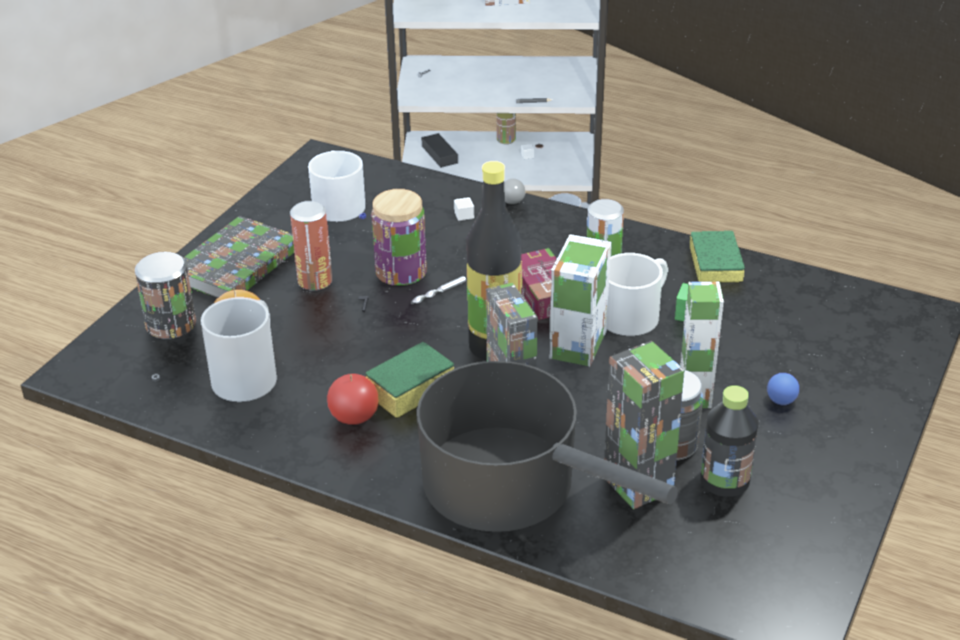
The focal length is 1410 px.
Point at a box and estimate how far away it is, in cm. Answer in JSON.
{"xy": [579, 300], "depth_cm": 195.8}
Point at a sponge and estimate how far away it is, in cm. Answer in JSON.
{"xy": [407, 377], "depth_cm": 194.4}
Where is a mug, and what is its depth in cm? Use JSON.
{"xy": [637, 301], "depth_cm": 204.2}
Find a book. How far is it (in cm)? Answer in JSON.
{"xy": [237, 257], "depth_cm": 221.3}
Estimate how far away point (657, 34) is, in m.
4.699
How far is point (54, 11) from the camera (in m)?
4.320
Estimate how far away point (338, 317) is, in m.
2.123
